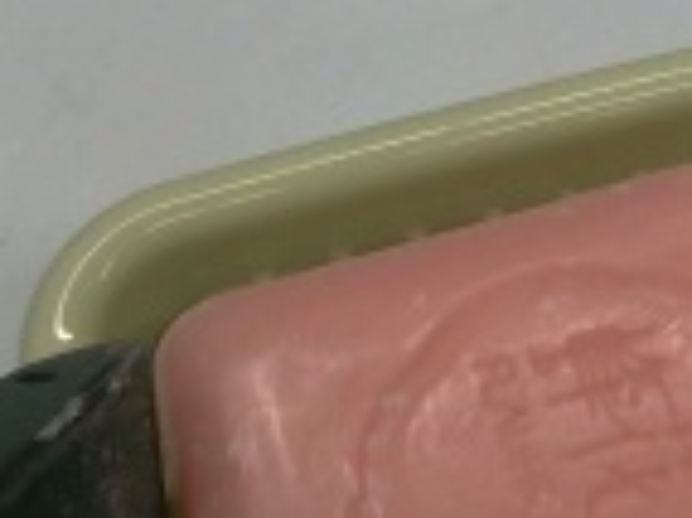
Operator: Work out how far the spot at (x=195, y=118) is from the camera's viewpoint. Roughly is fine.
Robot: The depth is 17 cm.
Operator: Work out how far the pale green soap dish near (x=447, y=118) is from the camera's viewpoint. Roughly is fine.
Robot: The depth is 13 cm.
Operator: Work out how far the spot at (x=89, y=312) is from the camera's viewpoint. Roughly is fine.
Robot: The depth is 12 cm.
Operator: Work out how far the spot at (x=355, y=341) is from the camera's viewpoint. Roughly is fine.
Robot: The depth is 10 cm.
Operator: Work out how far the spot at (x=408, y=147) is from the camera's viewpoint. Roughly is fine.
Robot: The depth is 13 cm.
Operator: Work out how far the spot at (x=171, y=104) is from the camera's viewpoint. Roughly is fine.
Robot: The depth is 17 cm.
